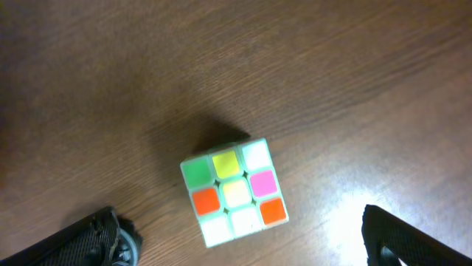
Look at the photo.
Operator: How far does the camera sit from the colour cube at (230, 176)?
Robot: Estimated at 0.150 metres.
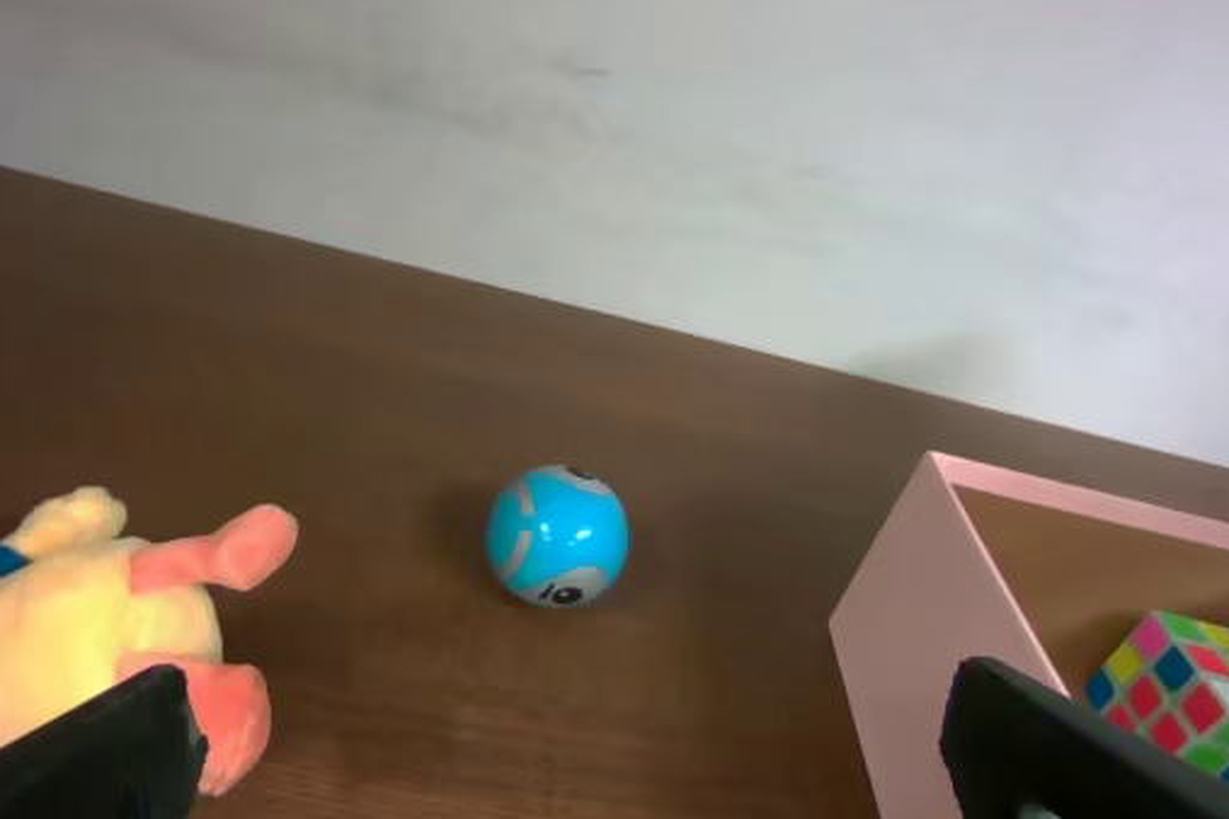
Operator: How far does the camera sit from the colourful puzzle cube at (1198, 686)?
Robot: Estimated at 0.311 metres.
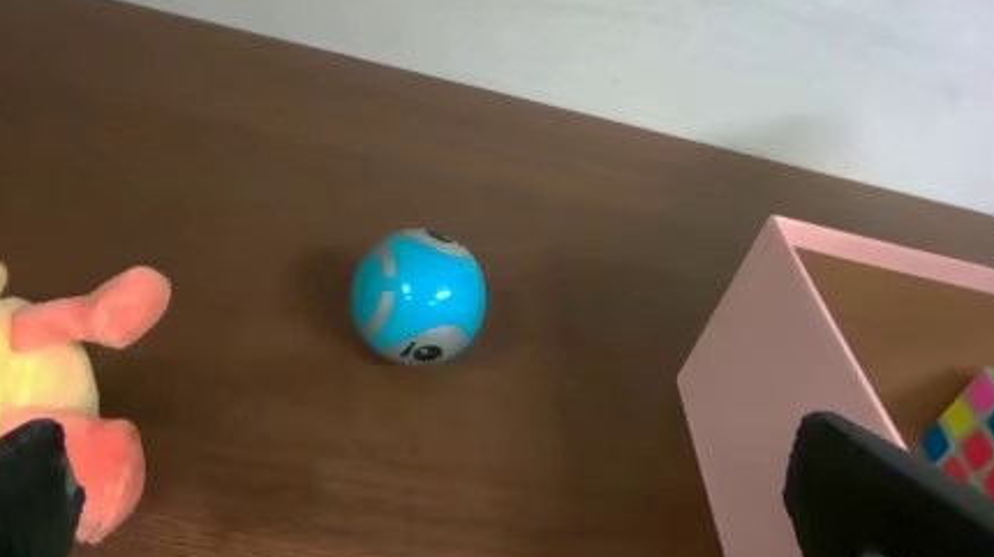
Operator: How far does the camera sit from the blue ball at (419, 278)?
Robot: Estimated at 0.311 metres.
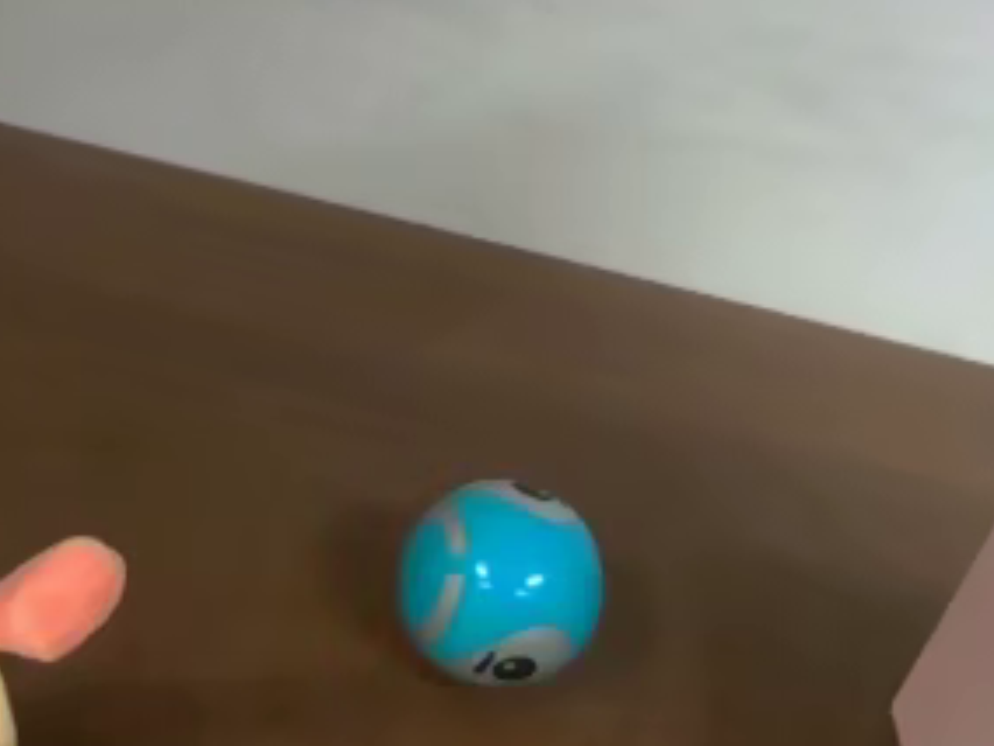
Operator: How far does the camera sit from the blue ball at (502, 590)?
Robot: Estimated at 0.310 metres.
